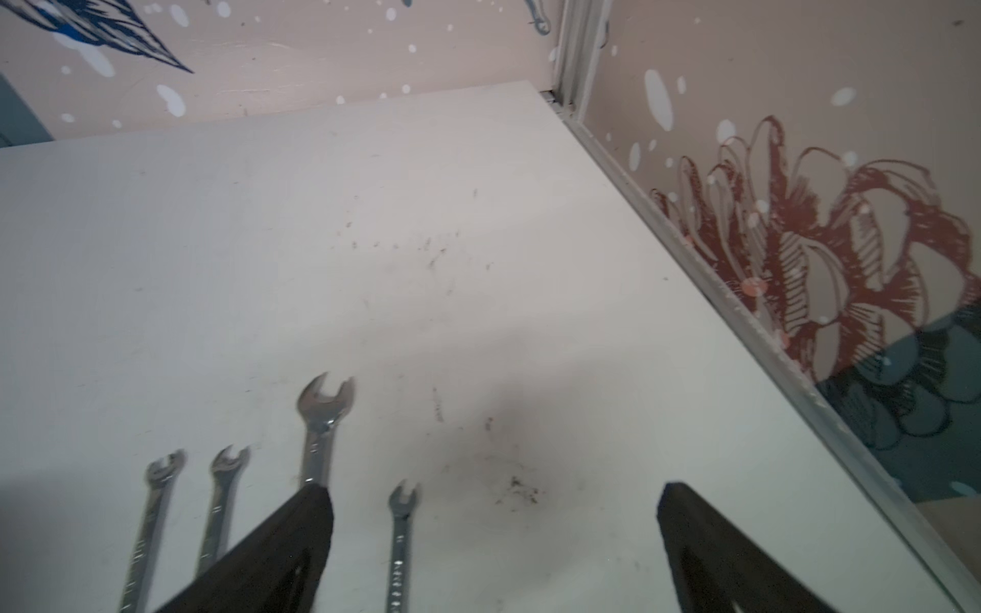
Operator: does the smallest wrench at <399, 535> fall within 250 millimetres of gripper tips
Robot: Yes
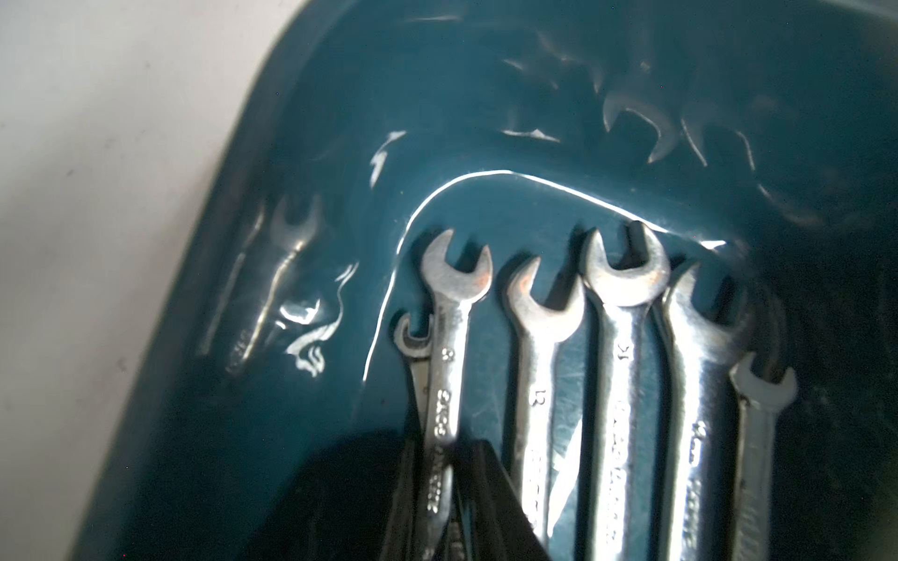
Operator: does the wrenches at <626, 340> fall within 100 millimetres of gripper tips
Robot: Yes
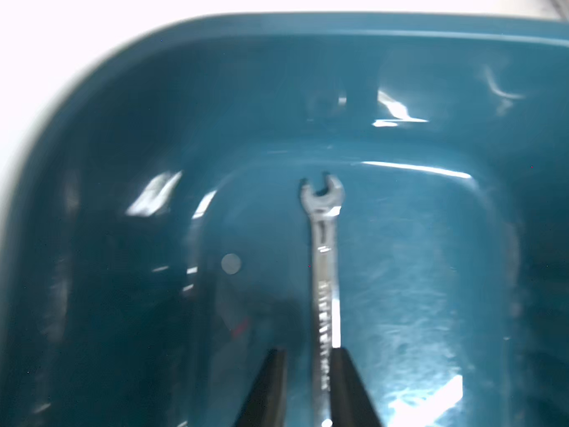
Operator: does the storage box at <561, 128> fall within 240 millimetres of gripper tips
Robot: Yes
